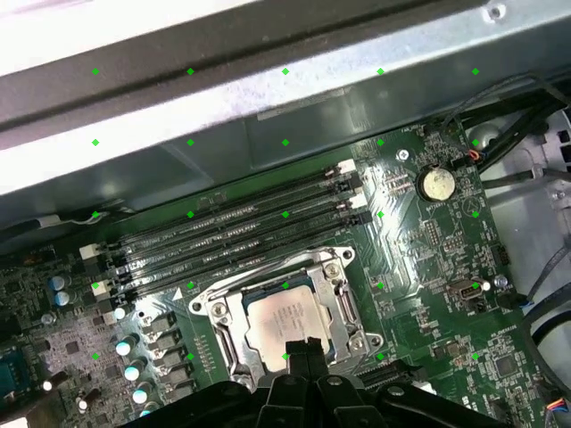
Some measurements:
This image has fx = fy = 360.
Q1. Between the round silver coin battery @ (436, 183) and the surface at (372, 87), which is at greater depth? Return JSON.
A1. {"value": "round silver coin battery @ (436, 183)"}

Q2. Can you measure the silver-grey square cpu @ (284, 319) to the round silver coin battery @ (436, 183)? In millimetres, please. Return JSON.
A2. {"value_mm": 122}

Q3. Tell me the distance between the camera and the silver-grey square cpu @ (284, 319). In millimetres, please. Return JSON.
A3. {"value_mm": 203}

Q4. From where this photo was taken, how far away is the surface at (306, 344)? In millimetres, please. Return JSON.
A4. {"value_mm": 148}

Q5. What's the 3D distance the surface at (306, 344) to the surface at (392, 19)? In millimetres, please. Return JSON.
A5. {"value_mm": 123}

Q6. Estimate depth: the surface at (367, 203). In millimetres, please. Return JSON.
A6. {"value_mm": 215}

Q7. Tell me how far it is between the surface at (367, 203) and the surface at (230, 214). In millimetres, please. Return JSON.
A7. {"value_mm": 83}

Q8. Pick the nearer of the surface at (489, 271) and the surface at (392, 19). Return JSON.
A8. {"value": "surface at (392, 19)"}

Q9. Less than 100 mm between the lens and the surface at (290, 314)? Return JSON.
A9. {"value": false}

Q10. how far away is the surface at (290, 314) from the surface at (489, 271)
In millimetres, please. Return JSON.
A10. {"value_mm": 128}

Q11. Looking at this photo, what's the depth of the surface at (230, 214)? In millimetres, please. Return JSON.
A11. {"value_mm": 208}

